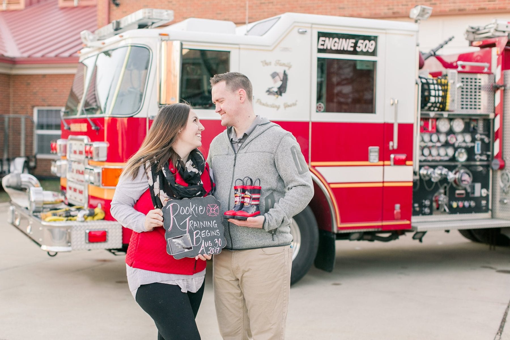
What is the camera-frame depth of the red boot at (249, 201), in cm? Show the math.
Opposite edges: (250, 178), (240, 220)
Actual size parallel to the image plane: about 21.5 cm
Size in pixels = sqrt((250 - 240)^2 + (220 - 178)^2) = 43 px
Focal length: about 570 px
Depth = focal length * actual size / size in pixels = 570 * 21.5 / 43 = 285.0 cm
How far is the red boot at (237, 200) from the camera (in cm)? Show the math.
Opposite edges: (245, 177), (231, 218)
Actual size parallel to the image plane: about 21.9 cm
Size in pixels = sqrt((245 - 231)^2 + (218 - 177)^2) = 43 px
Depth = focal length * actual size / size in pixels = 570 * 21.9 / 43 = 290.3 cm
